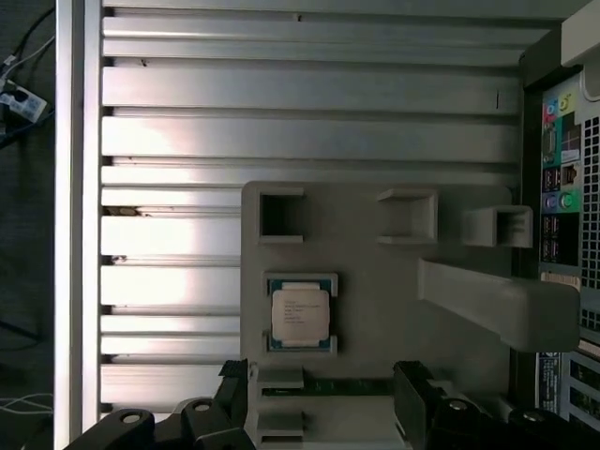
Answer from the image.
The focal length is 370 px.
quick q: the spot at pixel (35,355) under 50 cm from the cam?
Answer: nope
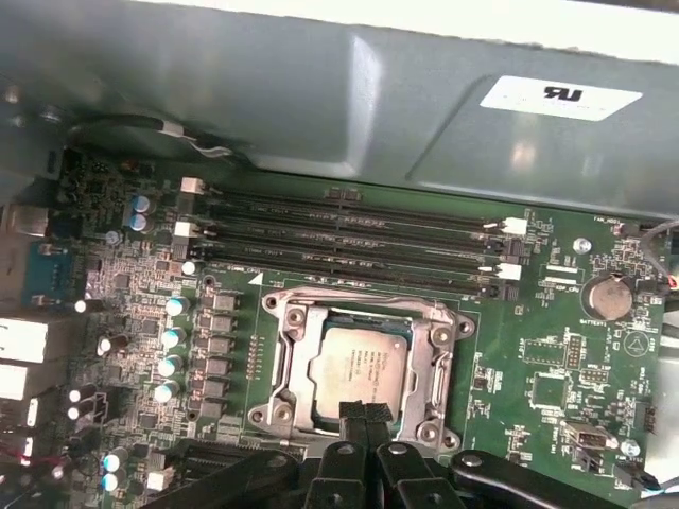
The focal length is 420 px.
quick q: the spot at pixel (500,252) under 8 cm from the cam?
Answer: nope
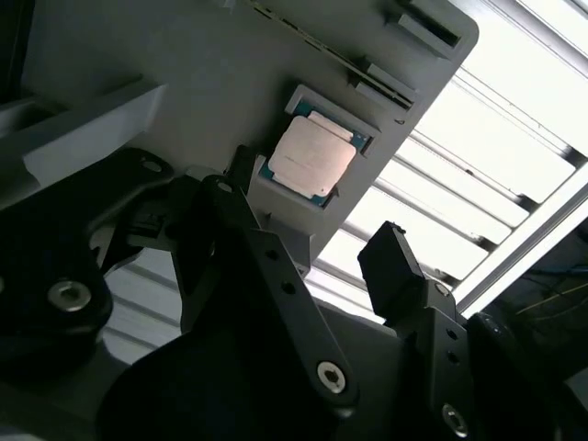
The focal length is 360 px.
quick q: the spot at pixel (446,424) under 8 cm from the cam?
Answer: yep
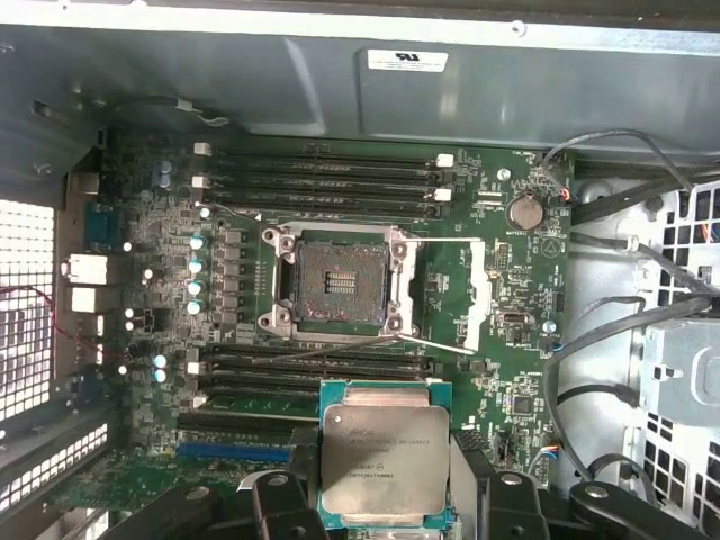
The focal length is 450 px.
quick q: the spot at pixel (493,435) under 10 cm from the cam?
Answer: nope
